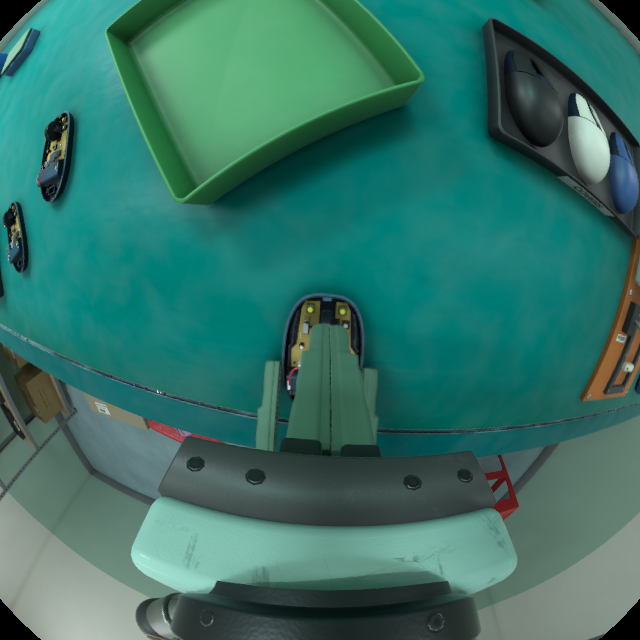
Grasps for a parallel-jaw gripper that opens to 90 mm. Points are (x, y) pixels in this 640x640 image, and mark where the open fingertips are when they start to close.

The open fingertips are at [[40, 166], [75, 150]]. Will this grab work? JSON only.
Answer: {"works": true}

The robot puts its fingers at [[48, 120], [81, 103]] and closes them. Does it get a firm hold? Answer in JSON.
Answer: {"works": false, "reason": "slips"}

